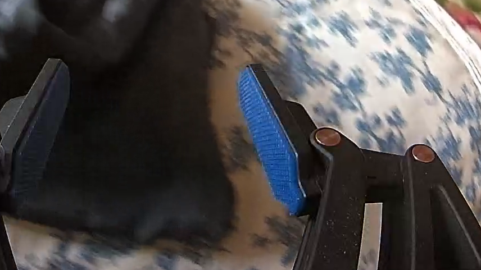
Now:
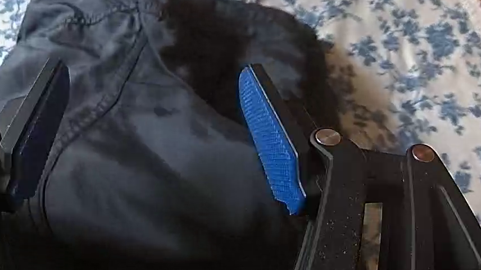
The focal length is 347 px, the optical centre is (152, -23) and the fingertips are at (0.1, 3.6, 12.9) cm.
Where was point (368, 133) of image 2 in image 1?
[252, 51]
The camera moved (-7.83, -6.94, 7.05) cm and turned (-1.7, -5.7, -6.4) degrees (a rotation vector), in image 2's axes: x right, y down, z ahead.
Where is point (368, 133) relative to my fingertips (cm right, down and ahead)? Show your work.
In image 1: (252, 51)
Lens distortion: too large to triangulate
Depth: about 25.3 cm
Right of the camera: about 20.2 cm
Down from the camera: about 14.6 cm
From the fingertips = (right, down, depth) - fingertips = (20.2, 14.6, 25.3) - (0.1, 3.6, 12.9) = (20.1, 11.0, 12.4) cm
Would the fingertips close on that exact spot? no
